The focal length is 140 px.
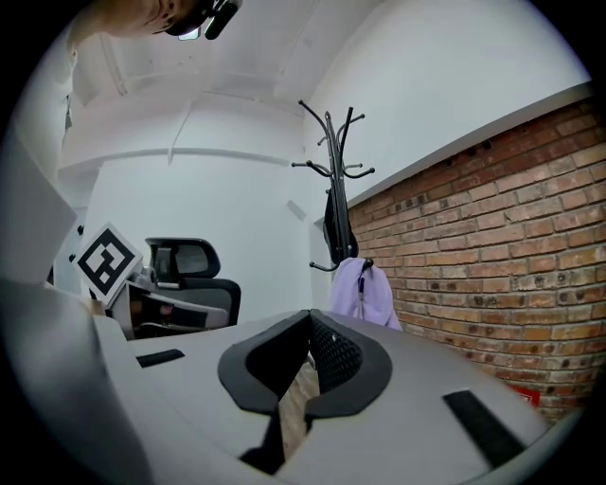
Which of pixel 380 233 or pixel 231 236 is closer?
pixel 380 233

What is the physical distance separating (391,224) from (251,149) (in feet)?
4.804

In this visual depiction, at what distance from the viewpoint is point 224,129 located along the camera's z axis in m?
1.183

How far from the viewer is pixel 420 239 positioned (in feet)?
1.871

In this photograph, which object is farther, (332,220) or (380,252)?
(380,252)

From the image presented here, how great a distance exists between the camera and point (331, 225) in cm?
50.0

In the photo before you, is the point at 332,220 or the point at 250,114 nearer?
the point at 332,220

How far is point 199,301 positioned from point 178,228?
0.909 metres

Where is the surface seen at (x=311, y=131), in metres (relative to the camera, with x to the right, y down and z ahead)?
(0.064, -1.217, 1.355)

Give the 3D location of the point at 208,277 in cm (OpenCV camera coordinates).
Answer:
(-39.4, 14.5, 50.5)

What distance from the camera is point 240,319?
3.555ft

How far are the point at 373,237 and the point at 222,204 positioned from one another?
49.21 inches

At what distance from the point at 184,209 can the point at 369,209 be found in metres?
1.479

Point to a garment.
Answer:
(360,291)

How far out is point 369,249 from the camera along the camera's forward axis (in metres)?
0.876

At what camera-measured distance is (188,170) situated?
104.6cm

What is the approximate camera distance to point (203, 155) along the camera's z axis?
43.76 inches

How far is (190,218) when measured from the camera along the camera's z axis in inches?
40.35
